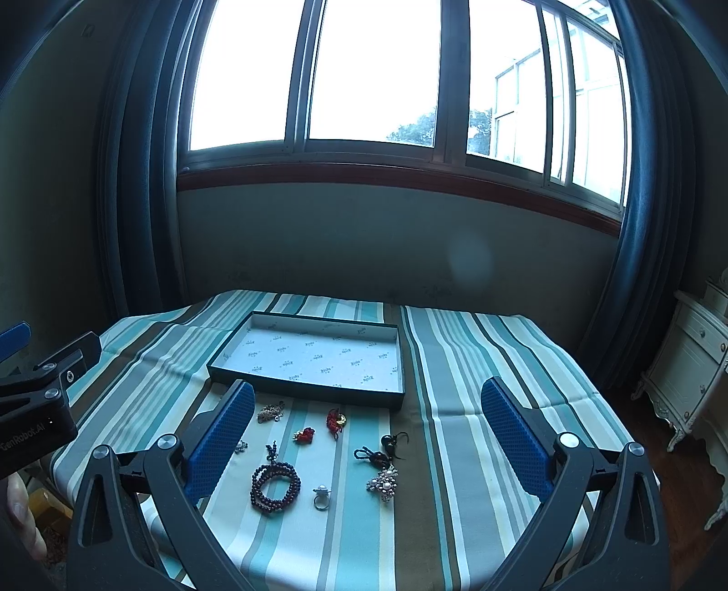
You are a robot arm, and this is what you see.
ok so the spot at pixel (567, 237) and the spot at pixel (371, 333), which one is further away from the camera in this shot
the spot at pixel (567, 237)
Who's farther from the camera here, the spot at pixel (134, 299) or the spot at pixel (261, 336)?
the spot at pixel (134, 299)
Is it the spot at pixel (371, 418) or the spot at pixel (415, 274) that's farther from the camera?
the spot at pixel (415, 274)
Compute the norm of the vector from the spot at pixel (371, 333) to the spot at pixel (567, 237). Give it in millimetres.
approx. 950 millimetres
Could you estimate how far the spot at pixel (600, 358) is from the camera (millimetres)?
approx. 940 millimetres
